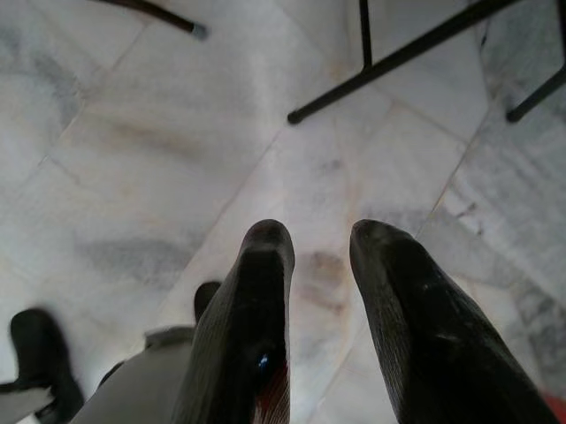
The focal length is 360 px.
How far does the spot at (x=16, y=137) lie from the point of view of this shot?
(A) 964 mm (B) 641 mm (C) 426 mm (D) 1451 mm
B

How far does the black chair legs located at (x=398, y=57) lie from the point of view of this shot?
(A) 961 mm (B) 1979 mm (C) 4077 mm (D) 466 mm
D

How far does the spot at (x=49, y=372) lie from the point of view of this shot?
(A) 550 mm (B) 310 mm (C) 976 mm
A

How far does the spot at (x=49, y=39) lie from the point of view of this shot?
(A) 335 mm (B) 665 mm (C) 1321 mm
B

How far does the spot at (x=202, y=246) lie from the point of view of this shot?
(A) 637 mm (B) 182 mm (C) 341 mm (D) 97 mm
A

